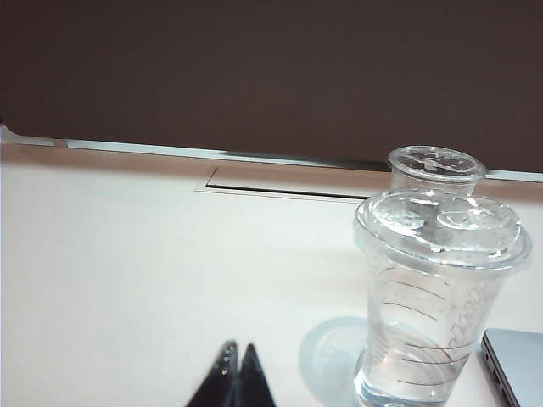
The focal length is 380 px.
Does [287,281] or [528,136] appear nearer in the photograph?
[287,281]

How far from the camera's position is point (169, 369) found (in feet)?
0.98

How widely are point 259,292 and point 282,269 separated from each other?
0.05 metres

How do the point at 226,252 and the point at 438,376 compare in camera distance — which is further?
the point at 226,252

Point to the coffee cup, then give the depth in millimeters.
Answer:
(437, 292), 212 millimeters

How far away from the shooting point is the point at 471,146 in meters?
0.68

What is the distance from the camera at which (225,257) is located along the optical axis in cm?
44.3

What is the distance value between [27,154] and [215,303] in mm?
569

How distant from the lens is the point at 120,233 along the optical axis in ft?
1.57

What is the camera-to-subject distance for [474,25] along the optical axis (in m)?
0.58

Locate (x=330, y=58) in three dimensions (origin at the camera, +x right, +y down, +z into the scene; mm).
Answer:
(83, -233, 617)

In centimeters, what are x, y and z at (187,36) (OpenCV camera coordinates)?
(-14.6, -26.7, 61.5)

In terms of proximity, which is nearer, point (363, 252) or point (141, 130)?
point (363, 252)

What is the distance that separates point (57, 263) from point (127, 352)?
16.6 cm

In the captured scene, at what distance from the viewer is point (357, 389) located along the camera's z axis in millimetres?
289

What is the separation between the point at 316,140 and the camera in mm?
692

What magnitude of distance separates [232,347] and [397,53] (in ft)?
1.66

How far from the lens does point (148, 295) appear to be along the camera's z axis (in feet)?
1.24
